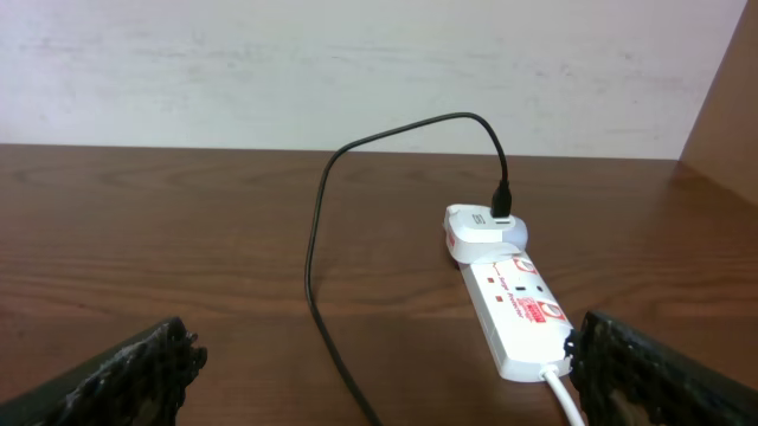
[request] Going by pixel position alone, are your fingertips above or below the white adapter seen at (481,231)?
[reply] below
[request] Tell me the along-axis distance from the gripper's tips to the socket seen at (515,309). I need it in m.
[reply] 0.171 metres
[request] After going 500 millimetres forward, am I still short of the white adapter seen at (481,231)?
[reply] no
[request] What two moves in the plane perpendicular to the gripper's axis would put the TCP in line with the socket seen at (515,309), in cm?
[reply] right by 10.9 centimetres, down by 12.4 centimetres
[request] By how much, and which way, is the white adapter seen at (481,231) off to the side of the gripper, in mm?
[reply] right by 92 millimetres
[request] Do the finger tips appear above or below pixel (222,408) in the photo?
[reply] above
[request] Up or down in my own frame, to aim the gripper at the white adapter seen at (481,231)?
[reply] down
